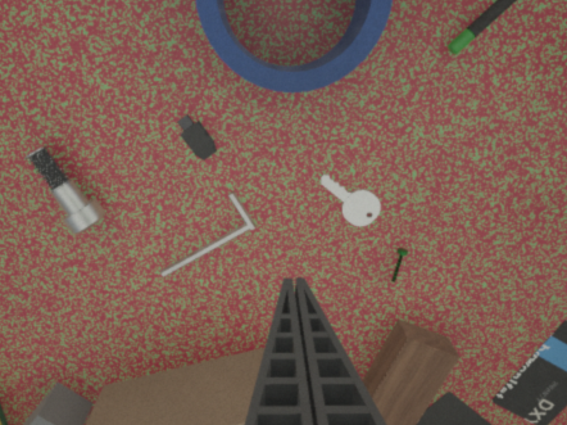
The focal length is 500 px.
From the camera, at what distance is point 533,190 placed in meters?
0.334

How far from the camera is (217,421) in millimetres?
305

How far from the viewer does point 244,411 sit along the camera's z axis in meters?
0.308

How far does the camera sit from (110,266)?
341 millimetres

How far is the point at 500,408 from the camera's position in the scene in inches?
15.49

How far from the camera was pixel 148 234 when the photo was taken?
0.334 metres

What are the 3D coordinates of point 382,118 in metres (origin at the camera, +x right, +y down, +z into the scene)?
(0.061, -0.058, 0.314)

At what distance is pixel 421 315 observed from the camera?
363mm

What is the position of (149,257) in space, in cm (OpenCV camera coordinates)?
(-9.3, 3.1, 34.0)

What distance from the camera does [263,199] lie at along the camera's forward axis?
0.329 metres

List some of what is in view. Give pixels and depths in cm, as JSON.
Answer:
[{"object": "bolt", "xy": [400, 253], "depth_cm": 33.8}, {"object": "plug", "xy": [196, 138], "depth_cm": 30.7}, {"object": "hex key", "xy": [217, 242], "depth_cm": 33.3}]
